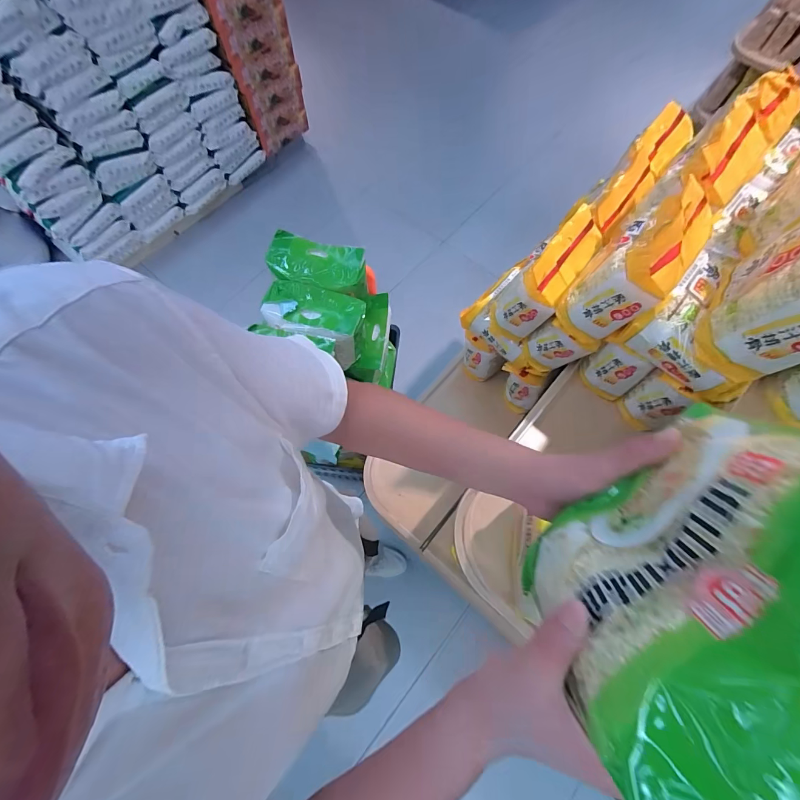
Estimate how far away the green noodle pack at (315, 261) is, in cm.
83.8
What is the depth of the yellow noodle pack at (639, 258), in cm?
58.4
